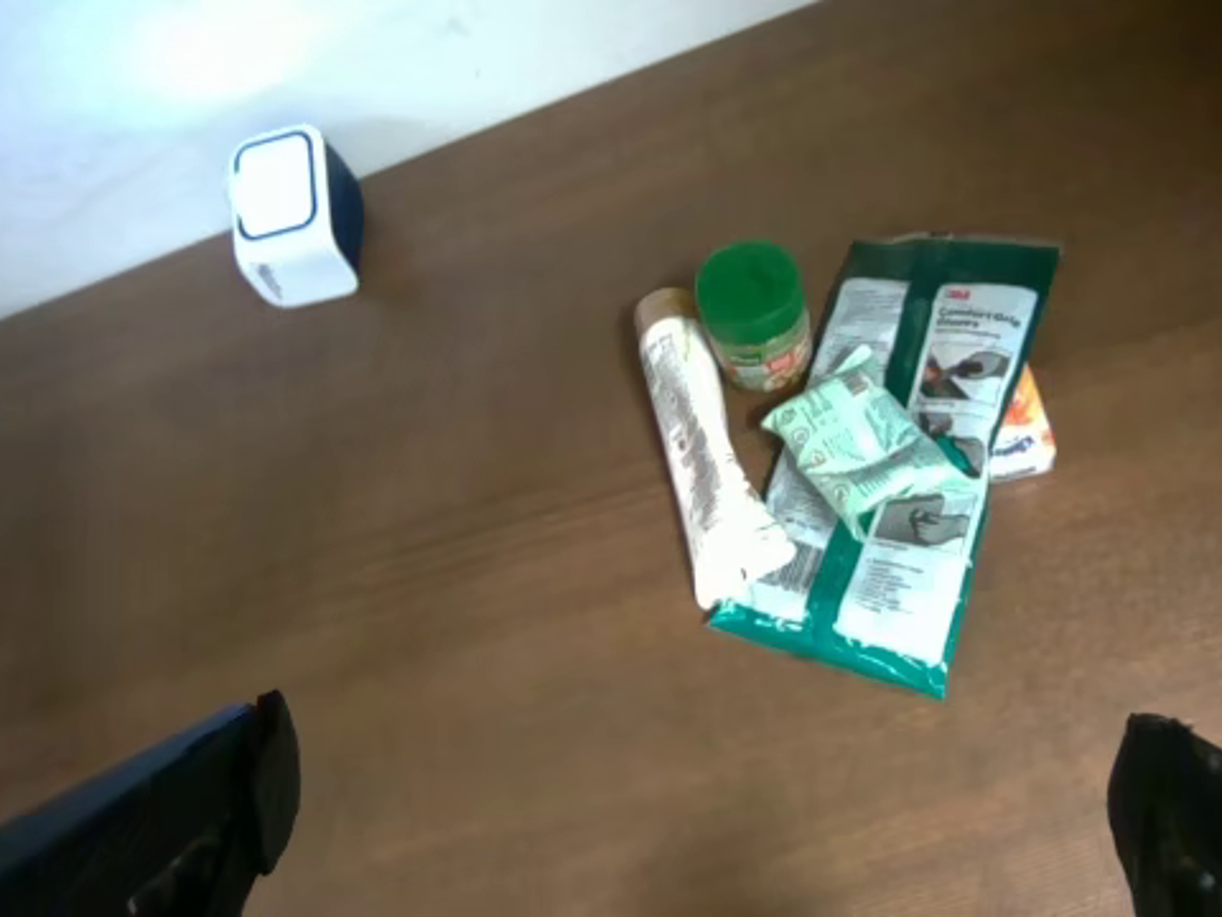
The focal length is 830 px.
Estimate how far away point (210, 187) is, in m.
0.75
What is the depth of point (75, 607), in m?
0.63
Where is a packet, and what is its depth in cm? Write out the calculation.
Position in the image: (869, 459)
Endpoints: (815, 487), (909, 417)
Apparent span = sqrt((909 - 815)**2 + (487 - 417)**2) = 117 px
Physical span ~ 7.2 cm
Depth = focal length * physical span / apparent span = 830 * 7.2 / 117 = 51.1 cm
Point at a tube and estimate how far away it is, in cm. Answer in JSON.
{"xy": [737, 538], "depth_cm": 48.8}
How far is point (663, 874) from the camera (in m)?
0.45
